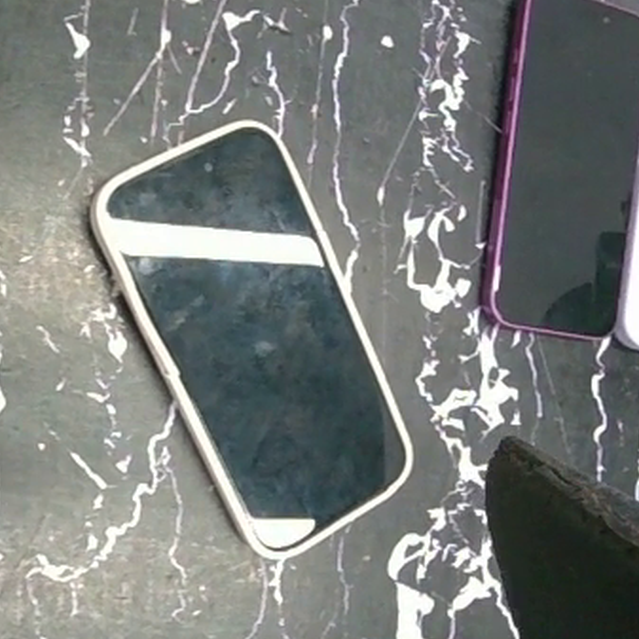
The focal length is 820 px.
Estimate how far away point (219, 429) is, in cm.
29.1
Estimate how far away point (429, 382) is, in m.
0.338
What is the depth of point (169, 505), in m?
0.297
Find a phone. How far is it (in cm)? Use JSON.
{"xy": [207, 226], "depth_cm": 28.6}
